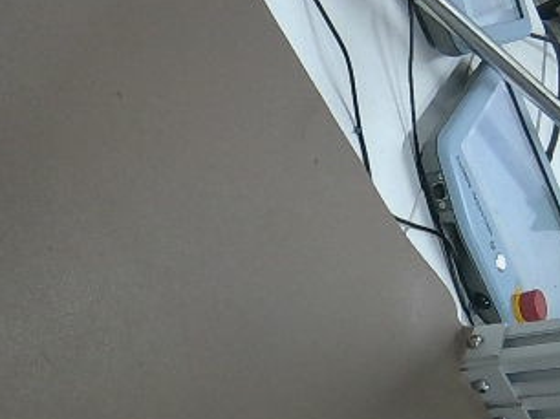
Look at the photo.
The spot at [204, 119] — depth? Reply in plain English.

Approximately 0.358 metres.

What is the depth separation between the spot at [352, 344] and the spot at [533, 399], the farther of the two? Reply in plain English.

The spot at [533, 399] is 0.091 metres farther back.

Which of these two is further from the camera: the spot at [171, 2], the spot at [72, 22]? Reply in plain English.

The spot at [171, 2], I'd say.

The spot at [487, 99] and the spot at [6, 46]: which one is nearer to the camera? Reply in plain English.

The spot at [6, 46], I think.

